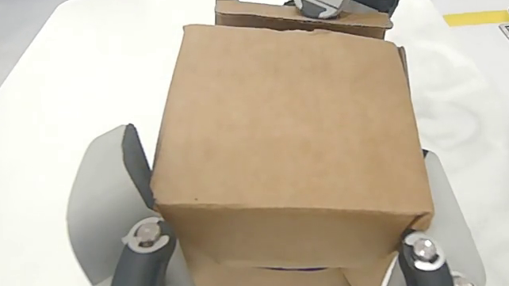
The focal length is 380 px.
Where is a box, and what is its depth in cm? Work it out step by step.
Location: (292, 177)
Edges: (158, 146), (427, 176)
Apparent size = sqrt((427 - 158)^2 + (176 - 146)^2) = 271 px
True size ≈ 7.3 cm
Depth = focal length * true size / apparent size = 380 * 7.3 / 271 = 10.2 cm
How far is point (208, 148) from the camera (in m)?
0.10
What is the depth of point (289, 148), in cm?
10.6
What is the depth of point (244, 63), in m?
0.12
